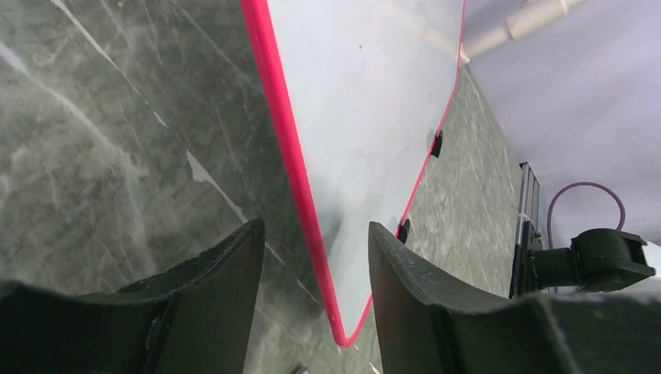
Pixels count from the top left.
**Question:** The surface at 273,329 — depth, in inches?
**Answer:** It's roughly 8.6 in from the lens.

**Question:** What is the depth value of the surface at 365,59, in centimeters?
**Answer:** It's about 15.9 cm away.

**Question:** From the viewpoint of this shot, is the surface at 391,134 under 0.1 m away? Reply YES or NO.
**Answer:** NO.

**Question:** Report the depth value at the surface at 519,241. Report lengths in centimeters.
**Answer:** Roughly 59.8 cm from the viewpoint.

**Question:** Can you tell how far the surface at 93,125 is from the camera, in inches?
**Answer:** Estimated at 7.0 in.

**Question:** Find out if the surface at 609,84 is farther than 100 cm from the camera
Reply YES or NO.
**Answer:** NO.

